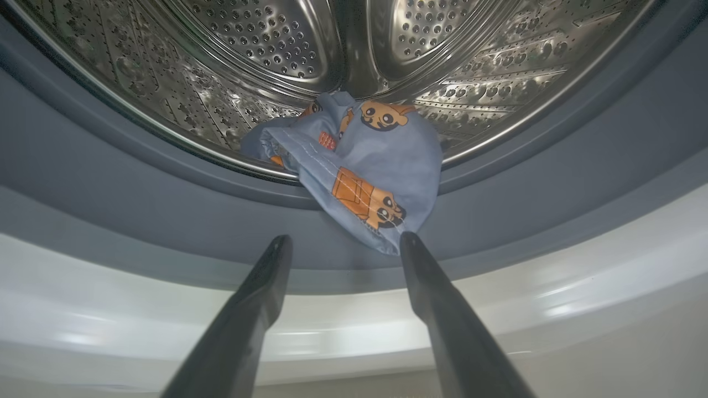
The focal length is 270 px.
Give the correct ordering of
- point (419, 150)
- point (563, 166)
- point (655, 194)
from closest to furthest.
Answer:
1. point (655, 194)
2. point (563, 166)
3. point (419, 150)

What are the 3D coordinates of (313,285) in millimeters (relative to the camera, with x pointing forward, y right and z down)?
(133, -20, 46)

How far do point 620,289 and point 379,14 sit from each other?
1.231 ft

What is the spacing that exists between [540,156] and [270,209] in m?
0.155

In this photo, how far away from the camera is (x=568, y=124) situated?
139 mm

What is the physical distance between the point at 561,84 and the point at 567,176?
0.066 metres

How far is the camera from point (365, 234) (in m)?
0.148

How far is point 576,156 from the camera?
128mm

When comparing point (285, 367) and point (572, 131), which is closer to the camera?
point (572, 131)

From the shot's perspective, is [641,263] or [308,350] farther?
[308,350]

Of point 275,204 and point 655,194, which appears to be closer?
point 655,194

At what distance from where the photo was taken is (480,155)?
0.173 metres

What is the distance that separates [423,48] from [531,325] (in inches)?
14.44

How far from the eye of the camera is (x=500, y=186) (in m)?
0.151

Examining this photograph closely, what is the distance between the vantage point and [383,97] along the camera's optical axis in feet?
1.411

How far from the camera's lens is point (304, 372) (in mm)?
184

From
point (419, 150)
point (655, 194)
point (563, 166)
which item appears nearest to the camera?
point (655, 194)

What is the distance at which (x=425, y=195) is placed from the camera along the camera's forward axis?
16.4 cm

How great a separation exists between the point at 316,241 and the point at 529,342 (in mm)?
150

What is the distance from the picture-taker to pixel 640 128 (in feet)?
0.354

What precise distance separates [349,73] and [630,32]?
1.166ft

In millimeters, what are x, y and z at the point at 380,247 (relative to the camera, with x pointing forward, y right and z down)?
(147, 15, 30)

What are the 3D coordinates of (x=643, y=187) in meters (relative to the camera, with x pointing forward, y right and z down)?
(0.102, 0.115, -0.002)
